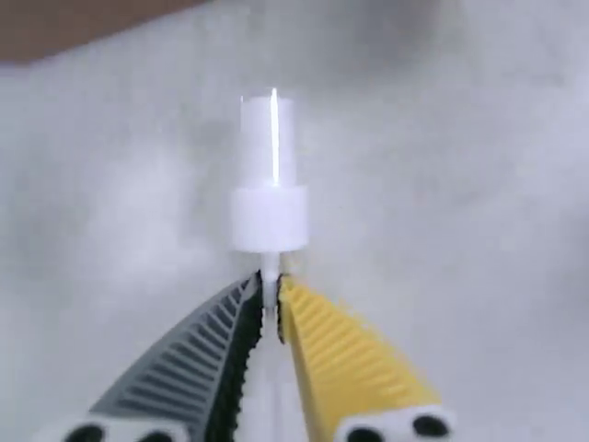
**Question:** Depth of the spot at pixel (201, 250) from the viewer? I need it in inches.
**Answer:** The spot at pixel (201, 250) sits about 6.2 in away.

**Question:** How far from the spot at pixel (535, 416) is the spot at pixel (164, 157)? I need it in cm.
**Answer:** Straight line: 16.5 cm.

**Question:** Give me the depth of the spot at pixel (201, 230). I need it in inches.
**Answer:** I'd estimate 6.2 in.

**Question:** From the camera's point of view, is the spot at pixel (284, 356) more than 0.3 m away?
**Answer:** no

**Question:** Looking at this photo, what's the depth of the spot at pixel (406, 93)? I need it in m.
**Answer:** Roughly 0.146 m from the viewpoint.

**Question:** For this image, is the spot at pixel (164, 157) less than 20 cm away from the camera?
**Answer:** yes

